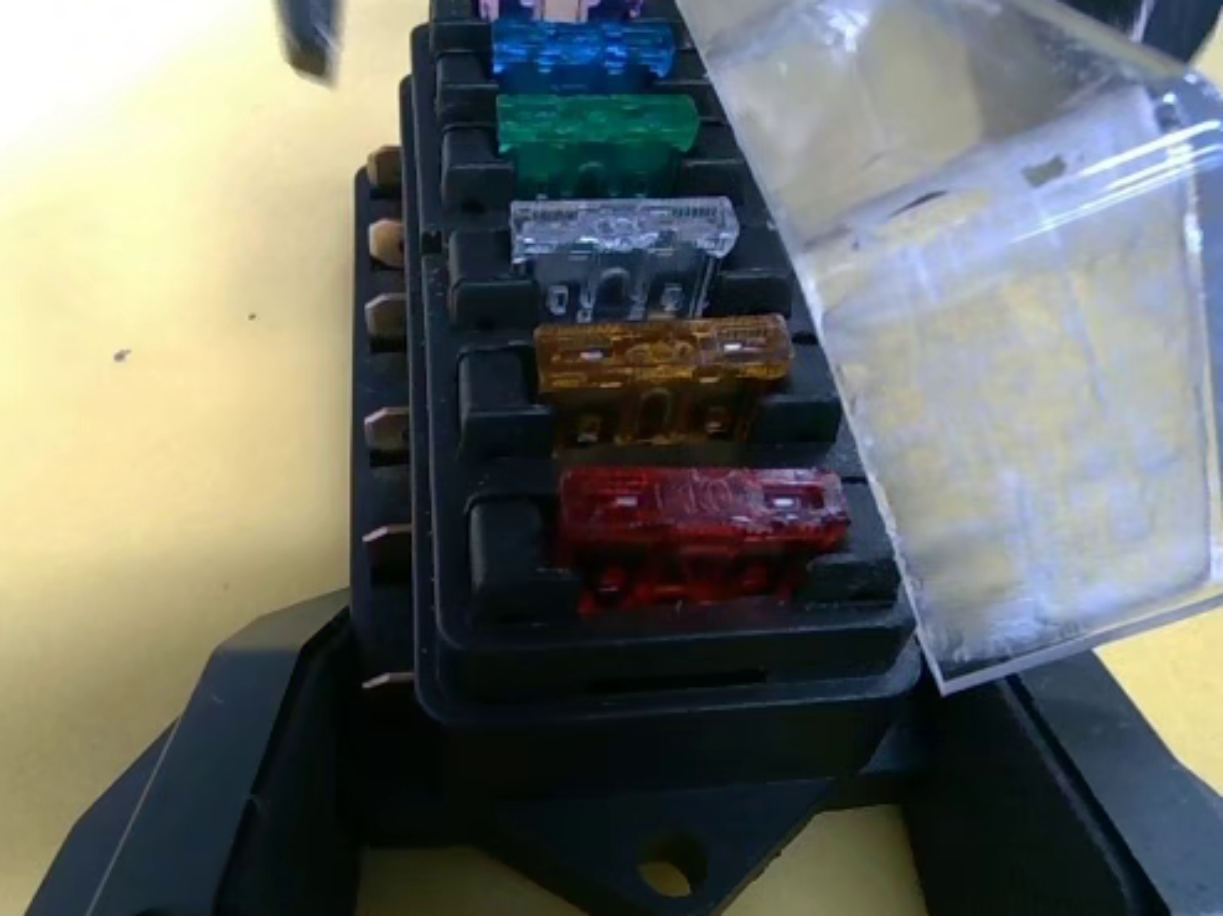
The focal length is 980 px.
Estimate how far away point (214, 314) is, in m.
0.136
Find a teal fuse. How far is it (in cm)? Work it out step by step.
Location: (581, 145)
Edges: (499, 146), (690, 146)
Size in pixels = 690 − 499 = 191 px
True size ≈ 1.9 cm
Depth = focal length × true size / size in pixels = 980 × 1.9 / 191 = 9.7 cm
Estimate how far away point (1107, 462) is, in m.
0.070
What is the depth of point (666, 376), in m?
0.077
